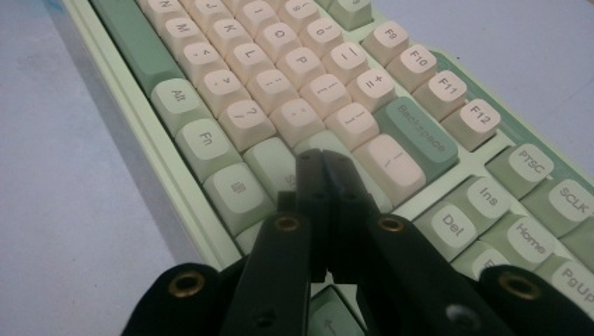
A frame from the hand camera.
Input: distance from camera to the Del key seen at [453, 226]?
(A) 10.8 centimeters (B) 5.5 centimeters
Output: A
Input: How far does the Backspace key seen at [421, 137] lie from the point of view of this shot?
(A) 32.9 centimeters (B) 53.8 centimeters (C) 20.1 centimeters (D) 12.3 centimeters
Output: D
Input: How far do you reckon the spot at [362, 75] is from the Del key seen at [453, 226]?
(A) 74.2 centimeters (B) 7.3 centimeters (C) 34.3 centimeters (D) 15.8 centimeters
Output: B
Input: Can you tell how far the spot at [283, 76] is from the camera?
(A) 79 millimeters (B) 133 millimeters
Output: B
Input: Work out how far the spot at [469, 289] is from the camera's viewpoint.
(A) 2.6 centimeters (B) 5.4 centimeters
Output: B
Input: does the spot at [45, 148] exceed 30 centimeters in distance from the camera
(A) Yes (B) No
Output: B
